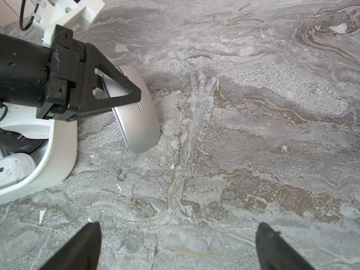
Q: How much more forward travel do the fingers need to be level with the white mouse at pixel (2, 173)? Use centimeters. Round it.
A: Approximately 16 centimeters.
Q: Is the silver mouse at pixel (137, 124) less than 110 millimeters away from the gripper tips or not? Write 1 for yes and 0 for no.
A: 0
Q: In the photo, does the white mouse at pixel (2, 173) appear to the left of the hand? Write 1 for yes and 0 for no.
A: 1
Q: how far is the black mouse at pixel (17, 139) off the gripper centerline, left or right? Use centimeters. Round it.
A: 27 centimeters to the left.
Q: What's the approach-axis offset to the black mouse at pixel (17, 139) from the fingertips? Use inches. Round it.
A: Approximately 8 inches.
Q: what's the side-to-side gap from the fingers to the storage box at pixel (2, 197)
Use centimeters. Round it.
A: 24 centimeters to the left.
